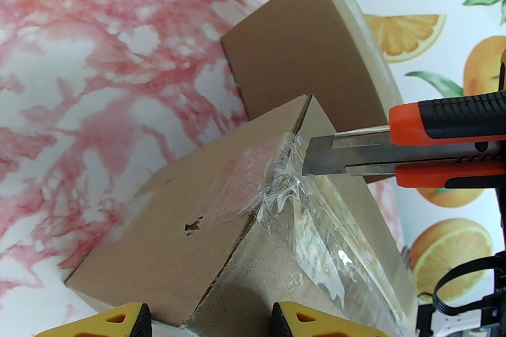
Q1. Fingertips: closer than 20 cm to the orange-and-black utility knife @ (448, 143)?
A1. Yes.

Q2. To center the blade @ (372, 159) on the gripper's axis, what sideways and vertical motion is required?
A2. 6.1 cm to the right, 4.3 cm up.

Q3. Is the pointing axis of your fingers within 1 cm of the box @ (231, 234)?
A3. No.

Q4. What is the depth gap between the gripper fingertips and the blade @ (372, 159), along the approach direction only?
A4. About 2.0 cm.

